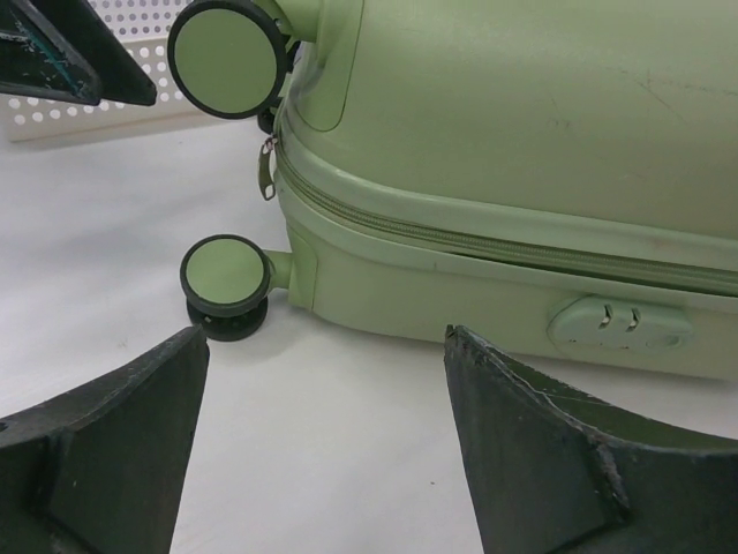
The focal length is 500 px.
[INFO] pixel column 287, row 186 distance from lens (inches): 10.9
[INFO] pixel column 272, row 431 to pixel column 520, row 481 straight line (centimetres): 21.6
